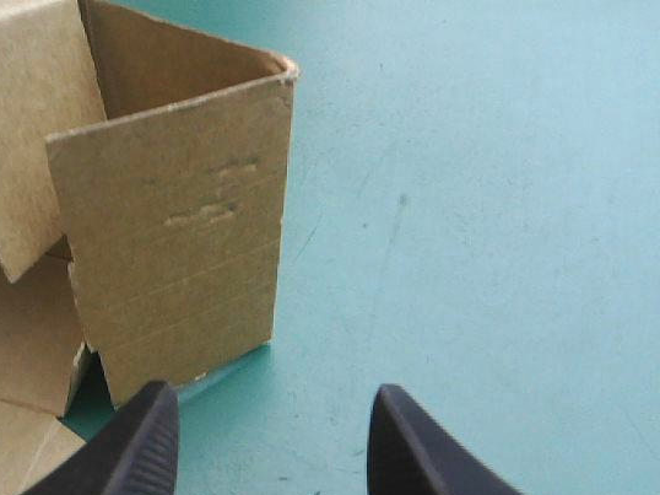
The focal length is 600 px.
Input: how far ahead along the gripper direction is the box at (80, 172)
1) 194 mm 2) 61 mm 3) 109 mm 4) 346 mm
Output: 3)
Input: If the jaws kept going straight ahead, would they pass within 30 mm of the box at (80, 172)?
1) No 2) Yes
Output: 1)
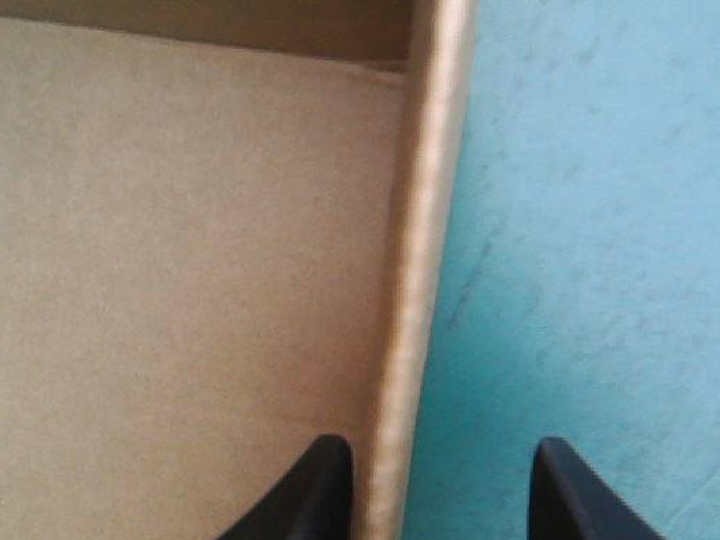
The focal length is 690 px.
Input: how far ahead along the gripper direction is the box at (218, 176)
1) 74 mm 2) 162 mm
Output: 1)
